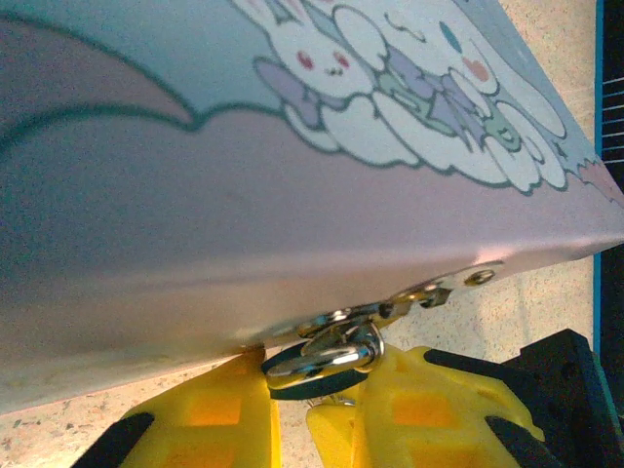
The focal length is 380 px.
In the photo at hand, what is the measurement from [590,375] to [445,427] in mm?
102

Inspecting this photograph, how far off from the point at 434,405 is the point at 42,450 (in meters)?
0.124

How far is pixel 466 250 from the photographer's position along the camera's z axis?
2.46 inches

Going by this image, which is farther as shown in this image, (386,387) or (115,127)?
(386,387)

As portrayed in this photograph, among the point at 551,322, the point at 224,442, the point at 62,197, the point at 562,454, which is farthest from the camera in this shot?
the point at 551,322

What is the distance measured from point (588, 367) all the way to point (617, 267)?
51.0 cm

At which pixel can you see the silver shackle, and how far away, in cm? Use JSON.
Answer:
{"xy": [336, 349], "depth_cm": 7.2}

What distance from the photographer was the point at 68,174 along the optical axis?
0.113ft

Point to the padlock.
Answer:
(317,383)

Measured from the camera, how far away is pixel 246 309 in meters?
0.052

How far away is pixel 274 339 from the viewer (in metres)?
0.081

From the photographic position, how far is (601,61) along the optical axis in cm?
50.7

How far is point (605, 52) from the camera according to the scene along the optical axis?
0.526 metres

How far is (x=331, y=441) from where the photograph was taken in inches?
4.64

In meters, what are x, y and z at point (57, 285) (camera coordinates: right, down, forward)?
(-0.022, 0.004, 0.032)

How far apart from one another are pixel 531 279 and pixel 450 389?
34.3 cm

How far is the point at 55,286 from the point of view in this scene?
32 millimetres

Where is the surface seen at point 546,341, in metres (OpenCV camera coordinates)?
(0.092, 0.042, 0.147)

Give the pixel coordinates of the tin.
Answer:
[293, 195]

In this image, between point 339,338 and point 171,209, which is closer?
point 171,209
